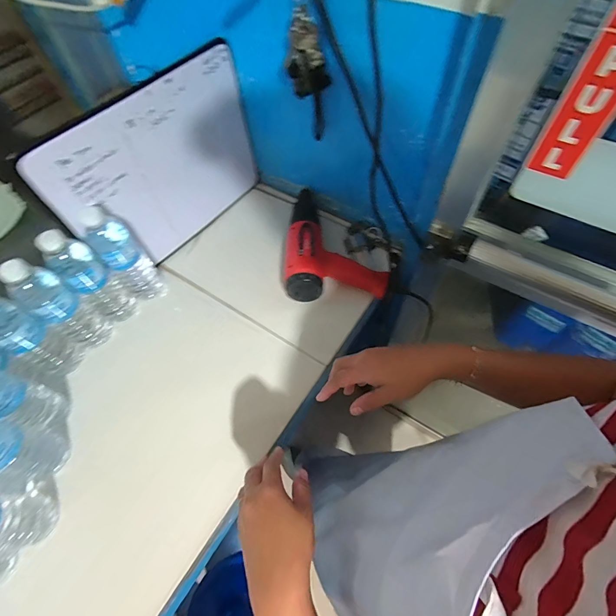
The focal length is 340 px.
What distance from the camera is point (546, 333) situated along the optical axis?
4.047 feet

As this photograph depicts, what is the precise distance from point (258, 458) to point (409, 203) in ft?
1.59

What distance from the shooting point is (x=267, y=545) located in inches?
12.29

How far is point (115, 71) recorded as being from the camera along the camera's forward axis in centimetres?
48.6

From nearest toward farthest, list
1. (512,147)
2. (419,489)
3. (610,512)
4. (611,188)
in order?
(610,512), (419,489), (611,188), (512,147)

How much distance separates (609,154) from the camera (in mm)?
368

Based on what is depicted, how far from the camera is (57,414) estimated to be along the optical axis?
0.56 m

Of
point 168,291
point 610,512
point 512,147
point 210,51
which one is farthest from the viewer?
point 512,147

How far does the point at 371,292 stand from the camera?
0.65 metres

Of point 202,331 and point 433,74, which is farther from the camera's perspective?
point 202,331

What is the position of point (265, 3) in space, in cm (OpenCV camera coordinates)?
(-6.1, -43.3, 49.0)

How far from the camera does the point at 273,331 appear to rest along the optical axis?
0.63m

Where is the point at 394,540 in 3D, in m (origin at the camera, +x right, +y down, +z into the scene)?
(0.069, 0.185, 0.273)

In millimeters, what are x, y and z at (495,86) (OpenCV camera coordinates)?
(598, -708, 1101)

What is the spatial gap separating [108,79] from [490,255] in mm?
591

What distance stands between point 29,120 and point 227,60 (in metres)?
0.41

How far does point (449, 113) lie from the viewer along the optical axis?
45.8cm

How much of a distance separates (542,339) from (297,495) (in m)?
1.27

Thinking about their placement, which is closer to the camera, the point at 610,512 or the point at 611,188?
the point at 610,512

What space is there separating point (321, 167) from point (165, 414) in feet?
1.78

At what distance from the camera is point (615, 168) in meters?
0.38

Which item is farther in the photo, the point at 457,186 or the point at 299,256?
the point at 457,186

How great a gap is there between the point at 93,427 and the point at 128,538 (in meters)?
0.18
